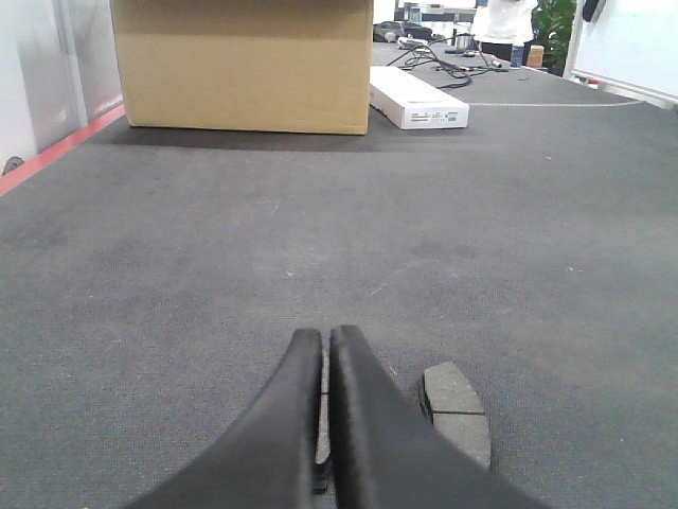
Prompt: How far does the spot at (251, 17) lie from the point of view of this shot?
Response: 0.92 m

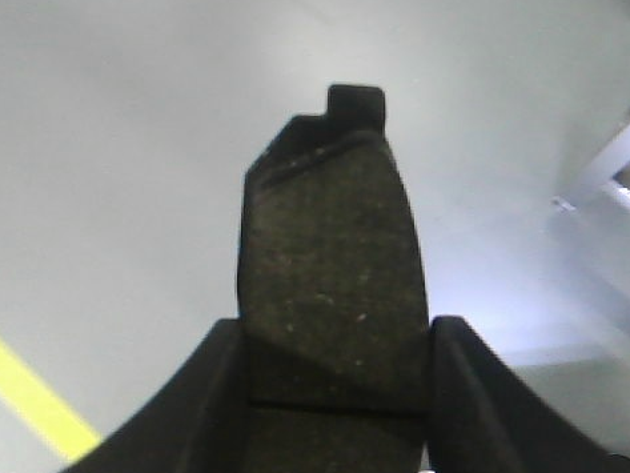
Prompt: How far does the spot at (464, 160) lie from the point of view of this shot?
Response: 1.20 m

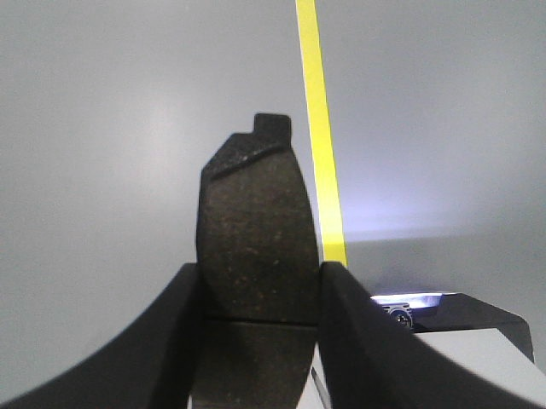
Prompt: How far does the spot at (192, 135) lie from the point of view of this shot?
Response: 1.11 m

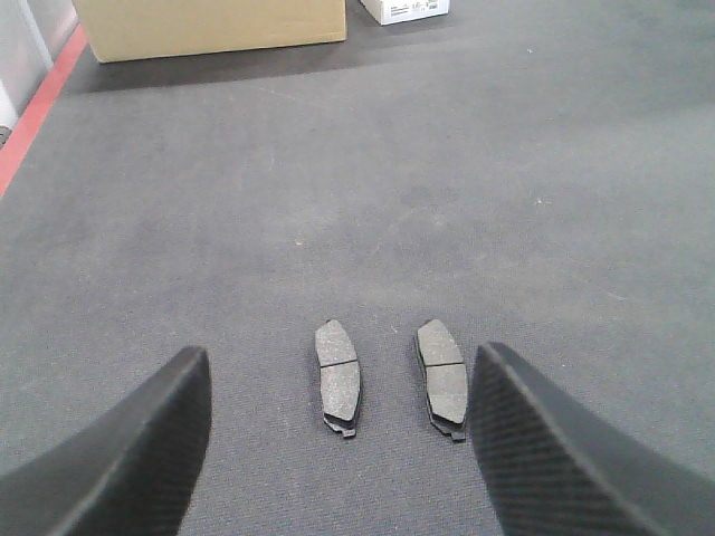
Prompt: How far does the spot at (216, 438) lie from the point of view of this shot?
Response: 0.43 m

